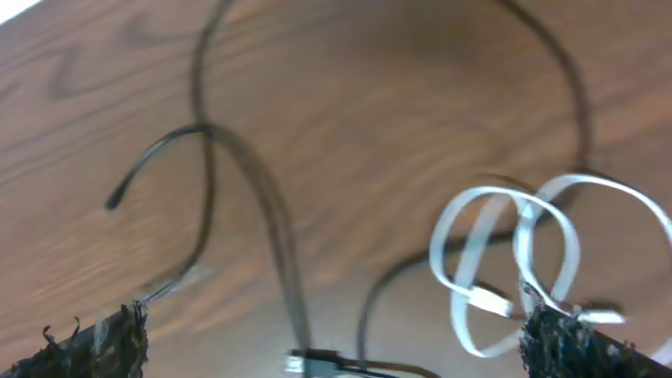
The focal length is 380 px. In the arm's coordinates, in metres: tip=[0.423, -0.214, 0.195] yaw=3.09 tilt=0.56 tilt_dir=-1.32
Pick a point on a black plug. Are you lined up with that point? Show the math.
Black plug: at (320, 364)
Spot straight below the gripper: (375, 282)
Offset right in the picture ~ -0.044 m
Offset up in the picture ~ -0.065 m
Picture right, in the arm's axes = (cos(yaw), sin(yaw)) = (cos(3.09), sin(3.09)) = (-0.999, 0.052)
Picture up, in the arm's axes = (-sin(yaw), cos(yaw)) = (-0.052, -0.999)
Move = offset right * picture right + offset up * picture up = -0.044 * (-0.999, 0.052) + (-0.065) * (-0.052, -0.999) = (0.047, 0.063) m
New position = tip + move = (0.423, -0.214) + (0.047, 0.063) = (0.470, -0.151) m
Length of the move = sqrt(0.047**2 + 0.063**2) = 0.079 m
Lined up (within 0.02 m)? 0.079 >= 0.02, so no
